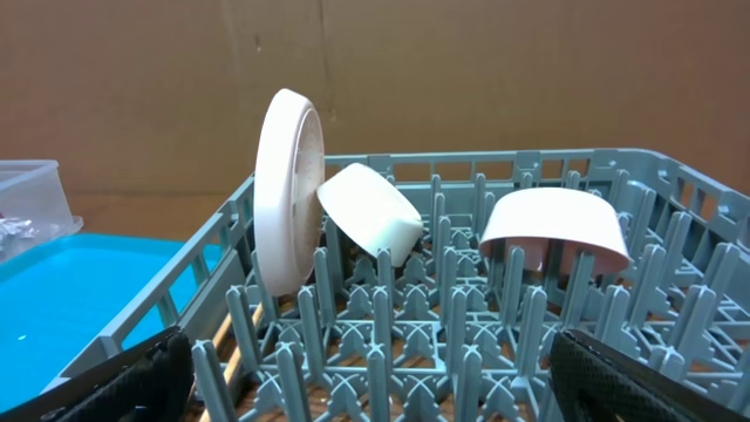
Relative to my fingers, the grey dish rack located at (509, 310) is on my right.
The grey dish rack located at (509, 310) sits 324 millimeters from the camera.
